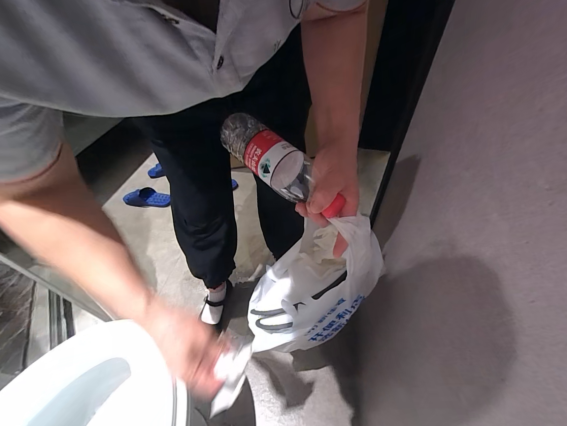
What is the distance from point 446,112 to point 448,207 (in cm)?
14.1

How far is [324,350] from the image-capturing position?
75.0 cm

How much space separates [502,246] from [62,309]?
3.908 feet

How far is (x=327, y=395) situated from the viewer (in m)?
0.68

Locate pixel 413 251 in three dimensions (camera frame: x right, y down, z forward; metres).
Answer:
(0.224, 0.066, 0.415)

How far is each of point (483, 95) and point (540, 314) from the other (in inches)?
8.85

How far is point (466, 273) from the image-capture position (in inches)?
10.23

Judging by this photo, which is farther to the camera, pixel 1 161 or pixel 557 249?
pixel 1 161

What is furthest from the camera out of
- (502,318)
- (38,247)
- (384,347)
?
(384,347)

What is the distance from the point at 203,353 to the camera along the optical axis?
274 millimetres

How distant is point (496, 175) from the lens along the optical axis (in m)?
0.23

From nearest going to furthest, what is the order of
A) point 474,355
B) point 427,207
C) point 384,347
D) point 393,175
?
point 474,355 < point 427,207 < point 384,347 < point 393,175

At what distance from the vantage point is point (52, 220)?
253 mm

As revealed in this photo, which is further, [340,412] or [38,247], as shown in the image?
[340,412]

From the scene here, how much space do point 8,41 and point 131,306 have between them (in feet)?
0.79

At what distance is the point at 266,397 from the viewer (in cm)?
69.0

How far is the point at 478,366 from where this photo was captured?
0.738 ft

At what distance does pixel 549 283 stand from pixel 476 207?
4.22 inches

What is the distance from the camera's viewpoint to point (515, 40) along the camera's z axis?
225 millimetres

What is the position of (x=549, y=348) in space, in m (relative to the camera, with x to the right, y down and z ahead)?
(0.179, 0.092, 0.162)

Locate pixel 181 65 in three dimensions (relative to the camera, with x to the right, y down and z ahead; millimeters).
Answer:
(-90, -130, 213)

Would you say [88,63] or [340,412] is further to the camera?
[340,412]

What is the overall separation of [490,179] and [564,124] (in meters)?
0.08
